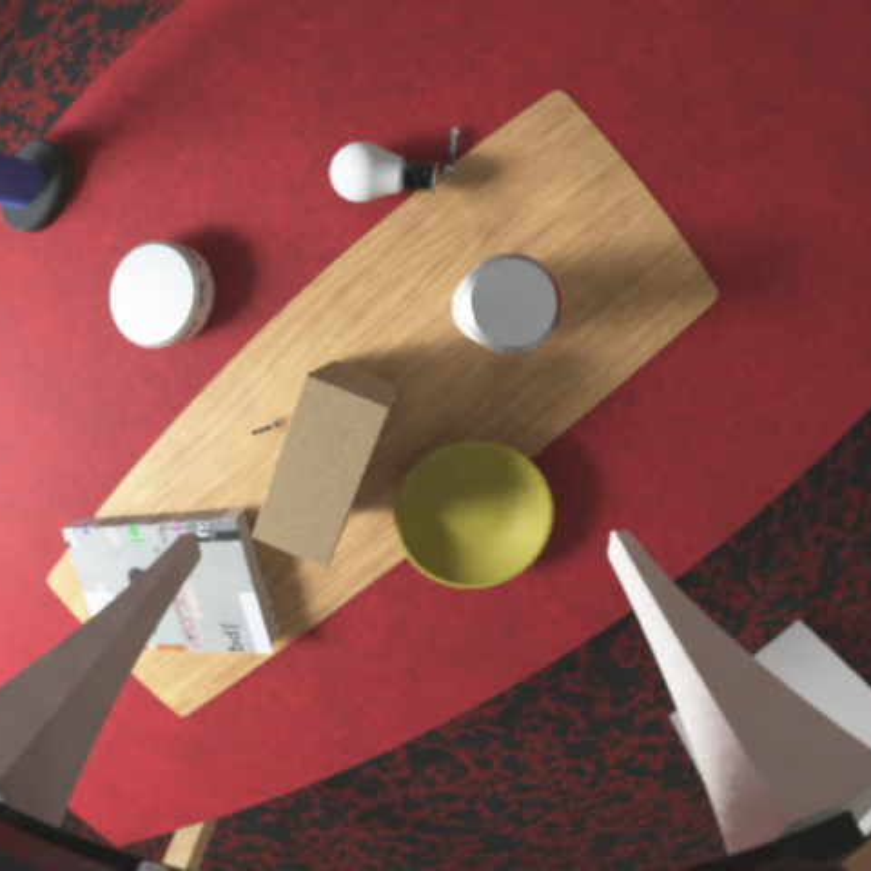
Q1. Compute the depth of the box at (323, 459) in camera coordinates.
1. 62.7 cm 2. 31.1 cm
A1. 2

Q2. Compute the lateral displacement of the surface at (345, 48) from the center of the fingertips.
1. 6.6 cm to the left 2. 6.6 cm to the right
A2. 1

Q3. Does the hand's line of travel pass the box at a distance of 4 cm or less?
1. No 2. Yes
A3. 1

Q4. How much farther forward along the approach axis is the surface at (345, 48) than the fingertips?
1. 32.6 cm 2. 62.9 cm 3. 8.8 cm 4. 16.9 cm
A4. 1

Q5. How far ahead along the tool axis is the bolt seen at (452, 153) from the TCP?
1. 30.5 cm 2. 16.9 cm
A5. 1

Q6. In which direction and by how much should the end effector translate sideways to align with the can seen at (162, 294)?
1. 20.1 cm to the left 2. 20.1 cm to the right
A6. 1

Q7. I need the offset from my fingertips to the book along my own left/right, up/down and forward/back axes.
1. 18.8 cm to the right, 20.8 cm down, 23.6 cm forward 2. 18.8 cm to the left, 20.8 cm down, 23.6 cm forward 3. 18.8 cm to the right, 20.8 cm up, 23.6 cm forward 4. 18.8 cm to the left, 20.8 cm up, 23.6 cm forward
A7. 2

